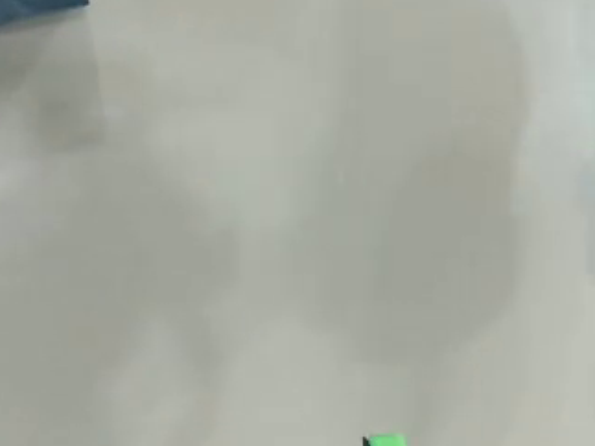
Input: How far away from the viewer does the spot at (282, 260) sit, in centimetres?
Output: Looks like 39.2 cm.
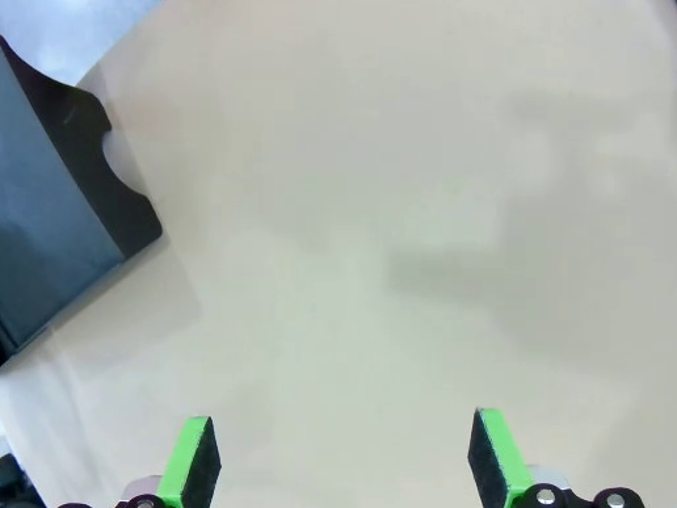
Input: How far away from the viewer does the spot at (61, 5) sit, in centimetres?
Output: Looks like 158.5 cm.
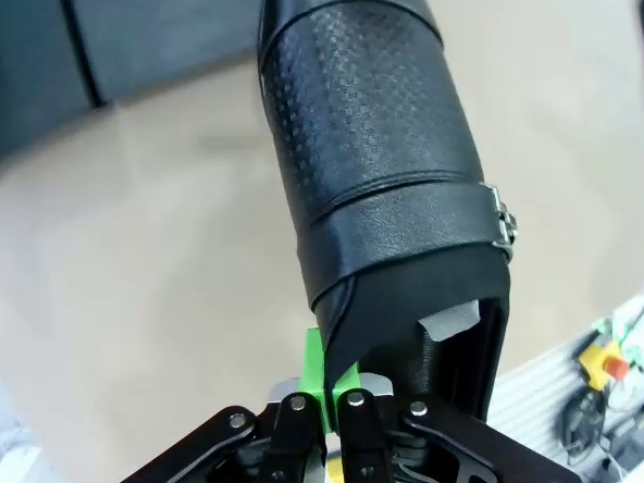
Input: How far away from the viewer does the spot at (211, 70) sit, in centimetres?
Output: Looks like 31.2 cm.
